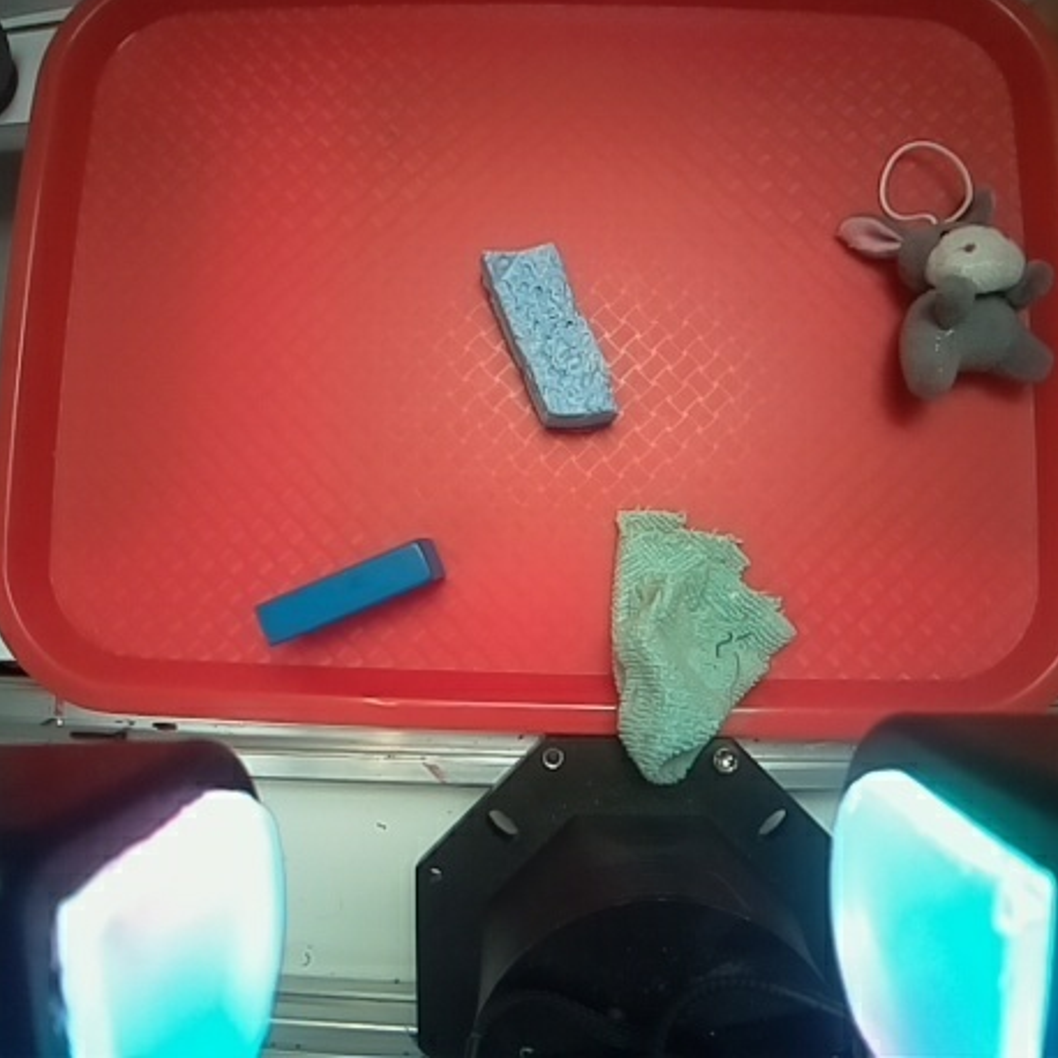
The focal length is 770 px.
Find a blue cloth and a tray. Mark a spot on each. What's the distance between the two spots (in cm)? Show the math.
Blue cloth: at (687, 638), depth ≈ 26.8 cm
Tray: at (24, 412), depth ≈ 28.2 cm
Gap across the image ≈ 26.2 cm
Depth gap = 28.2 - 26.8 = 1.4 cm
Straight-line distance = √(gap across the image² + depth gap²) = √(26.2² + 1.4²) = 26.2 cm
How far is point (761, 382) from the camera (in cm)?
28.8
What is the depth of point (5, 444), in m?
0.28
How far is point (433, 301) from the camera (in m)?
0.29
